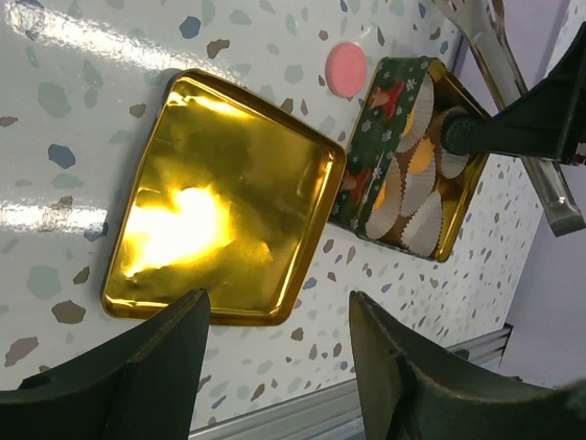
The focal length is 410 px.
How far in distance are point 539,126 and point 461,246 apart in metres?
0.30

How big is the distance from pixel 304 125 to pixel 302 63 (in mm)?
50

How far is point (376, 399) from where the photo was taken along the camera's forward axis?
98mm

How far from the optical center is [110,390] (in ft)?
0.23

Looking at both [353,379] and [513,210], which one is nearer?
[353,379]

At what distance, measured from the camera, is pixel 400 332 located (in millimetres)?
98

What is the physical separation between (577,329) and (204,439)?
0.73 metres

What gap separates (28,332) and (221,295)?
137 millimetres

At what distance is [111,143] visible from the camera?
0.26 meters

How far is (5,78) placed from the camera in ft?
0.70

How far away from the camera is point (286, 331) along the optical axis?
40.7 centimetres

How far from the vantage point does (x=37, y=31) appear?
21.7 cm

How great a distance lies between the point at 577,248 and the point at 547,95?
0.58 m

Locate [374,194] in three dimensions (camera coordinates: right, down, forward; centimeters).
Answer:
(7.0, -2.2, 35.2)

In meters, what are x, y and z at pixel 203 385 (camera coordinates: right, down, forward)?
(-0.079, 0.146, 0.357)

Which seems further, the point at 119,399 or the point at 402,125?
the point at 402,125

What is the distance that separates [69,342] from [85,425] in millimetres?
249

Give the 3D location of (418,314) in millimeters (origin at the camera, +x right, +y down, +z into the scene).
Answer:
(179, 134, 574)

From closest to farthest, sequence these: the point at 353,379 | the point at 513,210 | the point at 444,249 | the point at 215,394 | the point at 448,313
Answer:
the point at 215,394 → the point at 444,249 → the point at 353,379 → the point at 448,313 → the point at 513,210

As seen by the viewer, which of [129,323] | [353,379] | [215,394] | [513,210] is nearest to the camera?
[129,323]

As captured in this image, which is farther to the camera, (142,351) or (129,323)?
(129,323)

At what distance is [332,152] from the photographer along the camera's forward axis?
368mm

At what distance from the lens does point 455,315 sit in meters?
0.66
